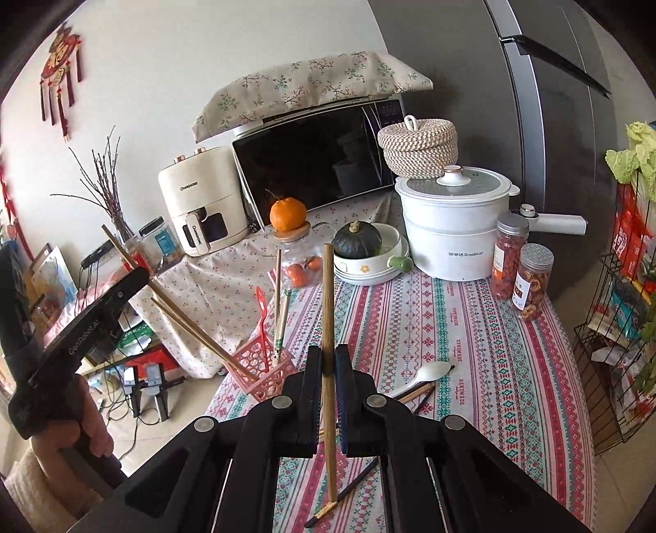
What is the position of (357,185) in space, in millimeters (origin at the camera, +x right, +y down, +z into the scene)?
(74, -274, 628)

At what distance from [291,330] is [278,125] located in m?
0.460

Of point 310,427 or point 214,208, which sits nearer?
point 310,427

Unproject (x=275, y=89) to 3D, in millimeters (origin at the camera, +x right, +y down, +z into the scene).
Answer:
(-122, -446, 427)

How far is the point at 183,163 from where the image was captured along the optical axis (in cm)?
52.5

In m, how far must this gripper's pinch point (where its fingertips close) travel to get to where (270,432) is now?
0.068

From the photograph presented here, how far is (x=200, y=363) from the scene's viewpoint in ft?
2.357

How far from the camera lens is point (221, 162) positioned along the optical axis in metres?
0.583

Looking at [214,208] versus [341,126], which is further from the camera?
[214,208]

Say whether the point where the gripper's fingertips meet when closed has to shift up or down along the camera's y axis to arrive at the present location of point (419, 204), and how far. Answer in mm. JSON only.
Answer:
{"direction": "up", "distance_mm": 176}

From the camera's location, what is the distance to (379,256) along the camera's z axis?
458 mm

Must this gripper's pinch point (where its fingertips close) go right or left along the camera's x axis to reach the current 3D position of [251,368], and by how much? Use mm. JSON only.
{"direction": "left", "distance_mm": 115}

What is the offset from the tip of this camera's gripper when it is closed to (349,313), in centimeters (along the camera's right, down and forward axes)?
(3.5, 1.1, 33.8)

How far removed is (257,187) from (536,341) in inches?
25.71

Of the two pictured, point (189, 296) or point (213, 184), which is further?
point (189, 296)

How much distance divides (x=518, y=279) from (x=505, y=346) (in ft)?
0.346

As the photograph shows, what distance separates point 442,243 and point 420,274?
0.111m

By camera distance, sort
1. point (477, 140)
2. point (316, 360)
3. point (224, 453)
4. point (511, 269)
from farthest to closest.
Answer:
point (477, 140), point (511, 269), point (316, 360), point (224, 453)

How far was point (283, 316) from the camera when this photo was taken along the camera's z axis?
0.890ft

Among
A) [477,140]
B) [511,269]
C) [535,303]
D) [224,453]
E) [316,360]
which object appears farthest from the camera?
[477,140]

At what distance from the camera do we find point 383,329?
0.415 m

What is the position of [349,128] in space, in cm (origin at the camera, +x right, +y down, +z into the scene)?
(4.8, -39.7, 53.5)

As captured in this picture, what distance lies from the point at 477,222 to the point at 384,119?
15.10 inches

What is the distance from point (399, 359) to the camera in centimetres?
36.0

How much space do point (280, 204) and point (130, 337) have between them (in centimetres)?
79.9

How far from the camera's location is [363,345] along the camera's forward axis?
0.403 metres

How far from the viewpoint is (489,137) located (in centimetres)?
46.4
